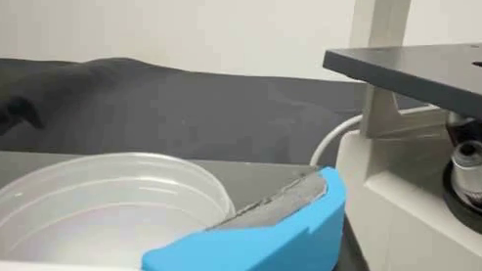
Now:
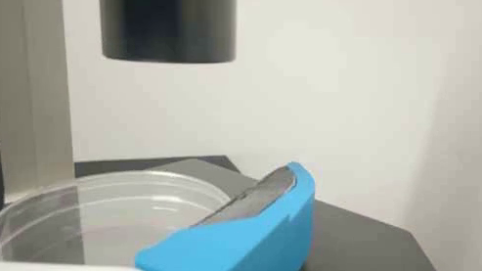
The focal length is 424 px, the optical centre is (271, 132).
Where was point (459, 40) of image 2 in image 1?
out of view
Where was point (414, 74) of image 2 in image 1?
out of view
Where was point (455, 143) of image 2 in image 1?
out of view
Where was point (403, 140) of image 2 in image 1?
out of view
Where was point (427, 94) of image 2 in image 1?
out of view
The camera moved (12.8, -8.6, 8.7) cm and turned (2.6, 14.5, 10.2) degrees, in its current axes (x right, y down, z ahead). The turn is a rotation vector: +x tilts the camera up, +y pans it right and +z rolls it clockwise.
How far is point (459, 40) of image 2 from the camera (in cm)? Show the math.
Same point in image 1: out of view, so can't triangulate
Estimated depth ≈ 31.9 cm
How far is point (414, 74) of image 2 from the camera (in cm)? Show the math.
Same point in image 1: out of view, so can't triangulate
Estimated depth ≈ 35.1 cm
